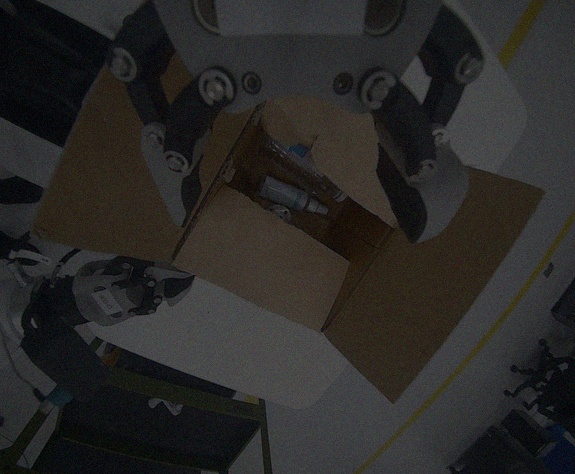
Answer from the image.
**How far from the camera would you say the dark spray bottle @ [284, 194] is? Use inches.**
Roughly 15.0in.

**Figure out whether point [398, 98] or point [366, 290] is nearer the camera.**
Point [398, 98] is closer.

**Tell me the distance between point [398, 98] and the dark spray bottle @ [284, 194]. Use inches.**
Best guess: 12.7in.

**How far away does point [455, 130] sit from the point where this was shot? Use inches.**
Its depth is about 17.9in.

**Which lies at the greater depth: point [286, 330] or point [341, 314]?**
Looks like point [286, 330].

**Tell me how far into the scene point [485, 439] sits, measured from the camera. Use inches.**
Somewhere near 84.0in.

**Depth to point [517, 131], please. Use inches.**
Close to 19.1in.

